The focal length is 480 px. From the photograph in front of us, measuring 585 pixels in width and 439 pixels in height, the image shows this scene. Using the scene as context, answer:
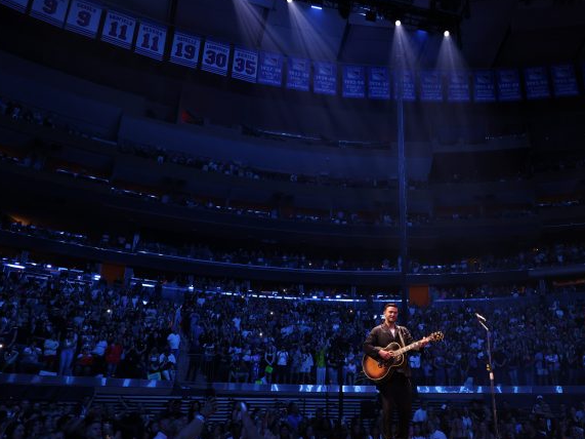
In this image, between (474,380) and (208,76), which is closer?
(474,380)

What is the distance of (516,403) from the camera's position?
53.4 feet

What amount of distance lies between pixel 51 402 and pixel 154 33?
17874 mm

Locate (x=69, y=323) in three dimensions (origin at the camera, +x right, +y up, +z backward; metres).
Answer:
(-7.53, -3.67, -17.61)

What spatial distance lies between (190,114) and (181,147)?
200 cm

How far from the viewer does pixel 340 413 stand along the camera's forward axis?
11927mm

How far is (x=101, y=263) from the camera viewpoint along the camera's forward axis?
26.8m

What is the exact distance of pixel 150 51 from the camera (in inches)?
975

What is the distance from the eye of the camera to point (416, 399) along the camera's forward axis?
14957 mm

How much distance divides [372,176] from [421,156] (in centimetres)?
352

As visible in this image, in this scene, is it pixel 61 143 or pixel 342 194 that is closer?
pixel 61 143

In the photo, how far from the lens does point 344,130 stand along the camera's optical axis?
31.8 m

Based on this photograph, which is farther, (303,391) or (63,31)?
(63,31)

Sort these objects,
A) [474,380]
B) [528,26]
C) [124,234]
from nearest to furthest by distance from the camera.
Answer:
1. [474,380]
2. [528,26]
3. [124,234]

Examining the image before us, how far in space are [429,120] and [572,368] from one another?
19367 mm

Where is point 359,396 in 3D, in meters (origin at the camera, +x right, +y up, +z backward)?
(2.66, -6.82, -17.87)

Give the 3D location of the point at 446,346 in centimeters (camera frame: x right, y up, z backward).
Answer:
(680, -555, -1991)

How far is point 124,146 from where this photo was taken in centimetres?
2809

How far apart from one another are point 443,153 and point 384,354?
88.6ft

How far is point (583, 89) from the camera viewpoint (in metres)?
25.3

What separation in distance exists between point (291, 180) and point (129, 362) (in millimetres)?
16347

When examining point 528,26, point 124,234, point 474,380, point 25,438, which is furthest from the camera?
point 124,234

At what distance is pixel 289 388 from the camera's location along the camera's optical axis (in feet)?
57.7
